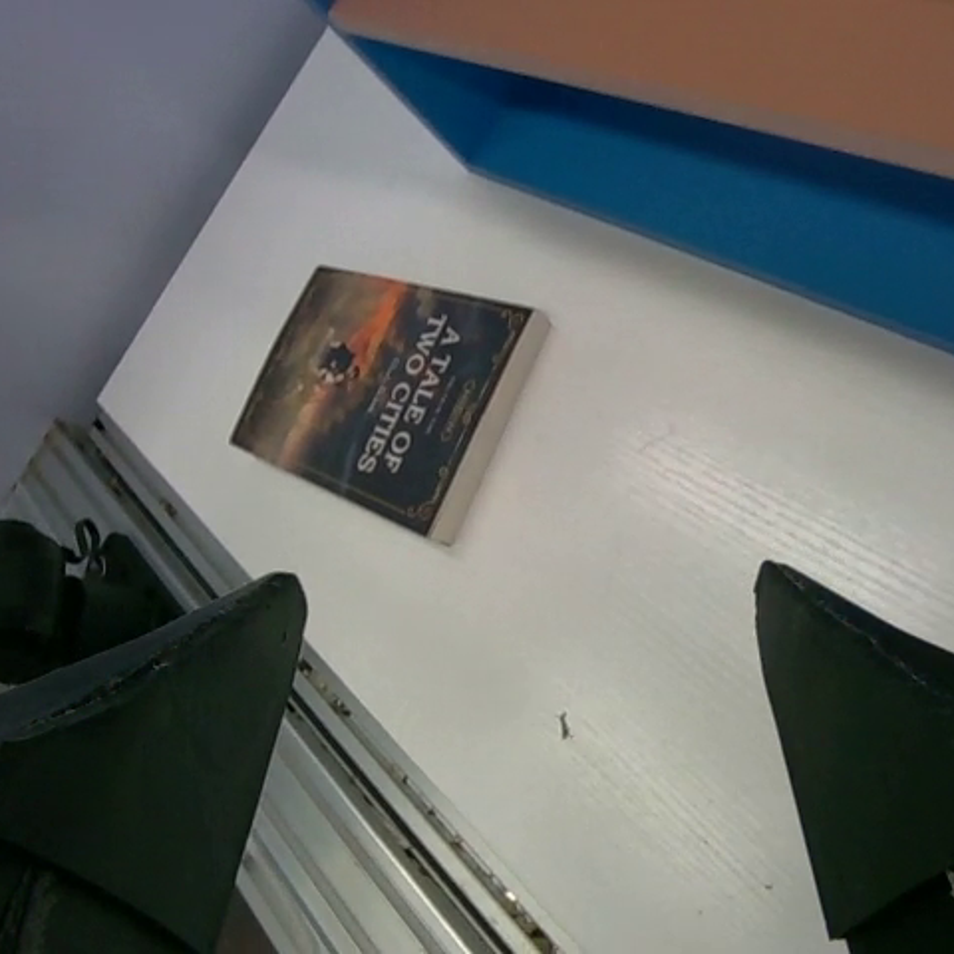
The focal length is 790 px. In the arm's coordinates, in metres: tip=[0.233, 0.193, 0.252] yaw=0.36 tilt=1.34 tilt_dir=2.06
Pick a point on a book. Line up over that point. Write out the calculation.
Book: pixel (388, 386)
Going straight down, the gripper lands at: (811, 723)
Error right in the image ≈ -0.219 m
Error up in the image ≈ 0.216 m
Image right, in the arm's axes = (cos(yaw), sin(yaw)) = (cos(0.36), sin(0.36)) = (0.936, 0.352)
Image up, in the arm's axes = (-sin(yaw), cos(yaw)) = (-0.352, 0.936)
Move = error right * image right + error up * image up = -0.219 * (0.936, 0.352) + 0.216 * (-0.352, 0.936) = (-0.281, 0.125) m
Target = tip + move = (0.233, 0.193) + (-0.281, 0.125) = (-0.048, 0.318) m
Distance to move = sqrt((-0.281)^2 + 0.125^2) = 0.308 m
Lined up before moving (within 0.02 m)? 0.308 >= 0.02, so no
